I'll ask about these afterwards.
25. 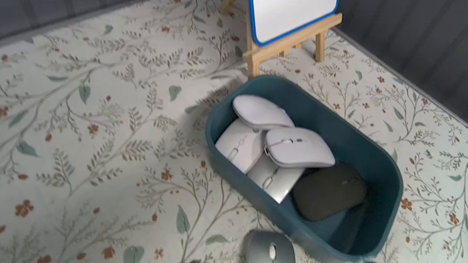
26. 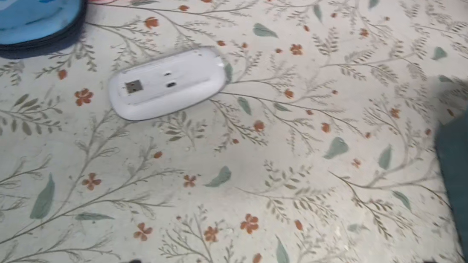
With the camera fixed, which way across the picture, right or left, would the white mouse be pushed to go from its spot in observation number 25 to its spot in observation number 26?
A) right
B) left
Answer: B)
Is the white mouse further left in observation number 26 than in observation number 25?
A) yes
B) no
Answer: A)
